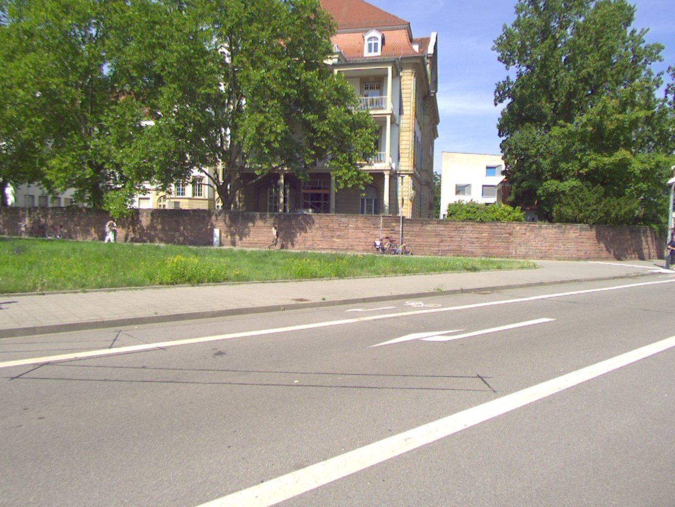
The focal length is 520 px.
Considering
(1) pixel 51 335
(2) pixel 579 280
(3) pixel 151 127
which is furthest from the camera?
(3) pixel 151 127

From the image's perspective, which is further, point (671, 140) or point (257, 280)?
point (671, 140)

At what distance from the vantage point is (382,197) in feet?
146

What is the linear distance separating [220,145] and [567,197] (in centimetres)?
2286

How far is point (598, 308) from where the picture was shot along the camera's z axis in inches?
464

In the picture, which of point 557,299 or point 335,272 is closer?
point 557,299

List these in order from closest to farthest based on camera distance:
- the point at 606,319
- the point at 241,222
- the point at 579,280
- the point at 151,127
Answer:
the point at 606,319, the point at 579,280, the point at 151,127, the point at 241,222

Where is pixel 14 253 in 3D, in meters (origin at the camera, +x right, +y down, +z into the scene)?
(-8.84, -0.01, 13.82)

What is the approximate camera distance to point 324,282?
47.9ft

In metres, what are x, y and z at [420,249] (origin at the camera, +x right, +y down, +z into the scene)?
(5.01, -0.24, 32.01)

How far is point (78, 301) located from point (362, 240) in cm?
2351

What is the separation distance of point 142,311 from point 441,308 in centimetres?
615

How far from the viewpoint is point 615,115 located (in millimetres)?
34501

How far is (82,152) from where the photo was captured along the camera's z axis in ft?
110

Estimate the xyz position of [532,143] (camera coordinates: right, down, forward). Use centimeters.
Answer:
(1536, -836, 4173)

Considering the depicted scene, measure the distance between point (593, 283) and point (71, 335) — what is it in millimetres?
17095

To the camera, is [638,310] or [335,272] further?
[335,272]

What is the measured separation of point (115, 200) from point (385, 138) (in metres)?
22.3

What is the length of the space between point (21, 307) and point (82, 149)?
30.1 m

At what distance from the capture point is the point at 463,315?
1028 cm

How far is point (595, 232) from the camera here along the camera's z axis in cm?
3467

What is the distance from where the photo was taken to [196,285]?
40.9ft

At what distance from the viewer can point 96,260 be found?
609 inches
